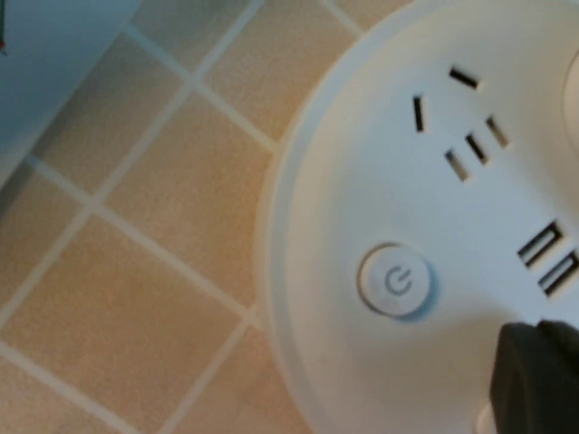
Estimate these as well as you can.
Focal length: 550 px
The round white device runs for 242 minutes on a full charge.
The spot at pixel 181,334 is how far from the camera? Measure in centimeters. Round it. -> 14 cm
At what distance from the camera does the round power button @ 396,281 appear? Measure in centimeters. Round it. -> 11 cm
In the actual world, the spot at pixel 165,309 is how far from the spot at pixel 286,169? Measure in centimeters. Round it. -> 5 cm
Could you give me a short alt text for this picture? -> Round white device on a tiled floor
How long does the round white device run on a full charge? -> 242 minutes
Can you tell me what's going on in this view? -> A round white device with a power button and several dark slots sits on tan floor tiles with pale grout lines. A dark gripper finger reaches in at the lower right. Part of a pale, flat-looking object shows in the upper left corner.
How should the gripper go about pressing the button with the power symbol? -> Close the fingers and push straight down gently on the middle of the button, then let go.
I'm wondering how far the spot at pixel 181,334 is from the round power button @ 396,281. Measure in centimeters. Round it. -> 6 cm
